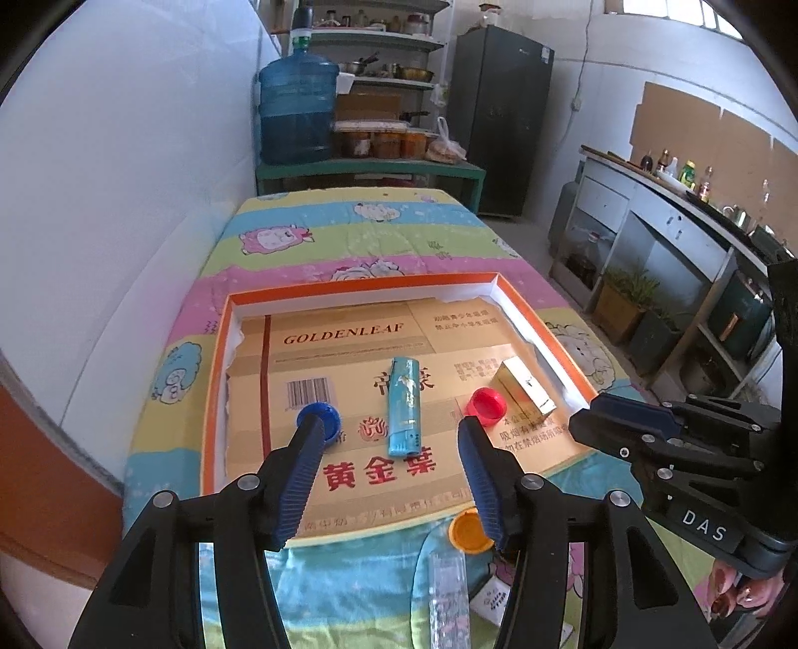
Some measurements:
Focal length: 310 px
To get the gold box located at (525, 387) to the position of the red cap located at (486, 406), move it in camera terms 1.4 inches to the left, 0.6 inches down and 0.1 inches back.
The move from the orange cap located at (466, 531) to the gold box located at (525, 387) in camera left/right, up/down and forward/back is 2.5 inches to the right, 3.2 inches up and 3.0 inches forward.
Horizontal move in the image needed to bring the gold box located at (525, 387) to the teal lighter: left.
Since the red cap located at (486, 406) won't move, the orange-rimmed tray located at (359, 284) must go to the right in the image to meet it.
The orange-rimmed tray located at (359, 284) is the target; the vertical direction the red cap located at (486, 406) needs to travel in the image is up.
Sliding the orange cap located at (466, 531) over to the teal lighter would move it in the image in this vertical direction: up.
